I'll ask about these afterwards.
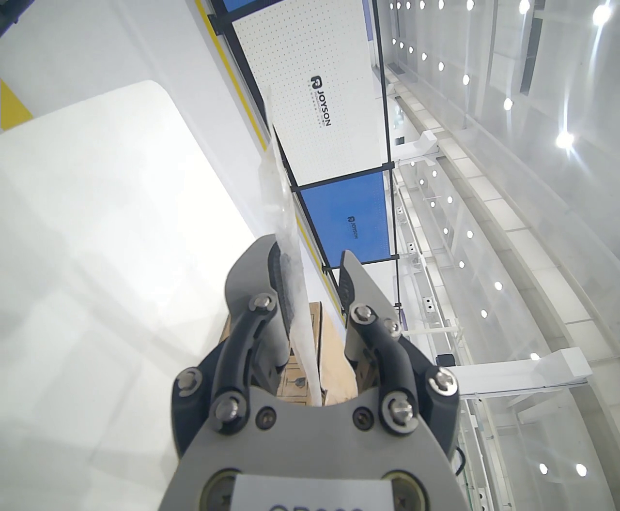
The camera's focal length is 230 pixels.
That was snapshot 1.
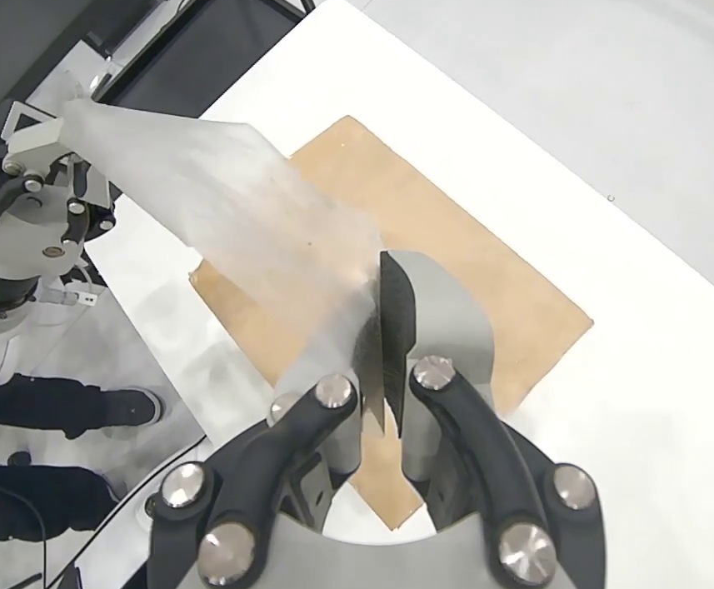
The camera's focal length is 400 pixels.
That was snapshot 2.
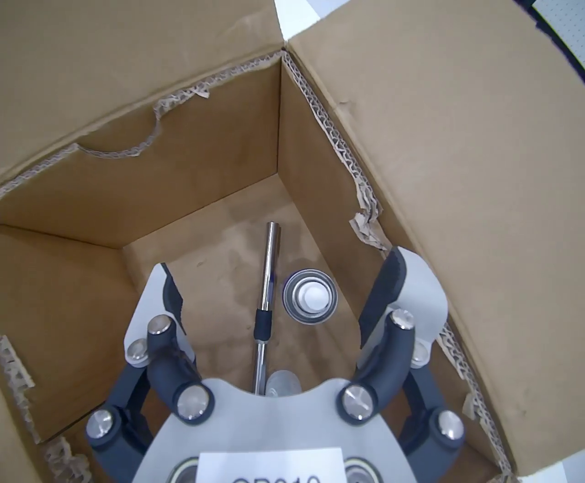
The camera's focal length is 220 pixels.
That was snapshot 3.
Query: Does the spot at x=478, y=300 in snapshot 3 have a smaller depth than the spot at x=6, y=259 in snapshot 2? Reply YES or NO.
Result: YES
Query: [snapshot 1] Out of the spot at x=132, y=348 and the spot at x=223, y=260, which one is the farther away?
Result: The spot at x=223, y=260
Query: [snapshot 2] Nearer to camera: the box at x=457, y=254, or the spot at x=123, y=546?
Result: The box at x=457, y=254
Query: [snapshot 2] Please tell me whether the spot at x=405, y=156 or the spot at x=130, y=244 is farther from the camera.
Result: The spot at x=130, y=244
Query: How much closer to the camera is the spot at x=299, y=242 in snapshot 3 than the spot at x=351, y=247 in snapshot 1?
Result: 9.5 feet
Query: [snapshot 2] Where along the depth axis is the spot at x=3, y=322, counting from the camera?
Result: 1.0 feet
